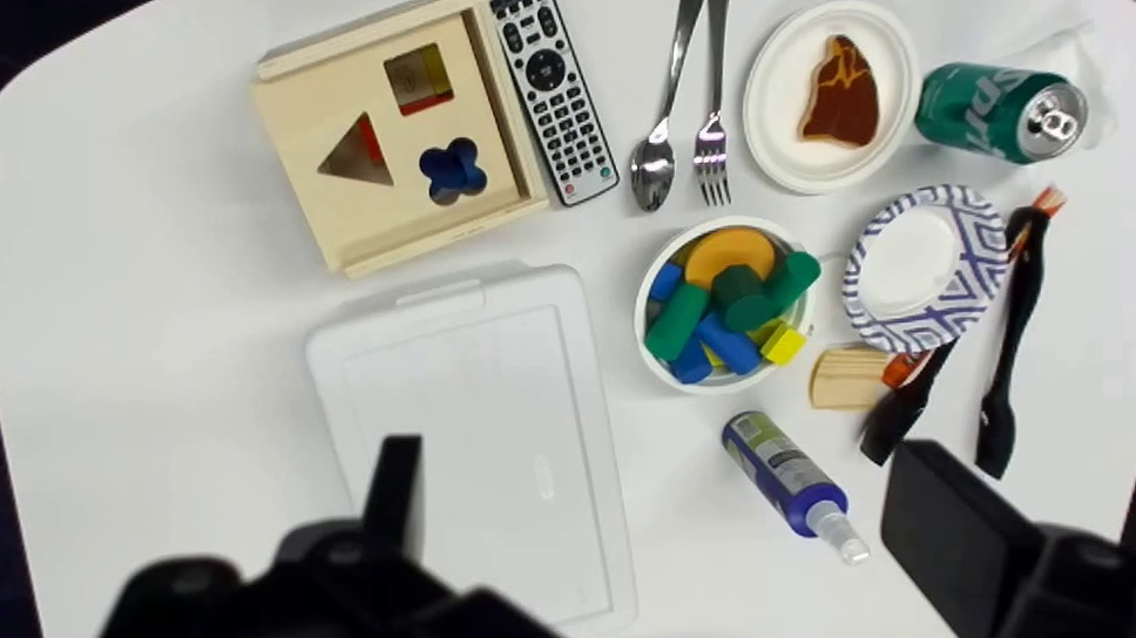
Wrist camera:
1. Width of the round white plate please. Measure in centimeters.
15.0 cm
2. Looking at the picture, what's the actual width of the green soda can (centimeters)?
6.4 cm
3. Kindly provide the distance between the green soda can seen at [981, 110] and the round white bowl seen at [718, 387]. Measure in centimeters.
28.1 cm
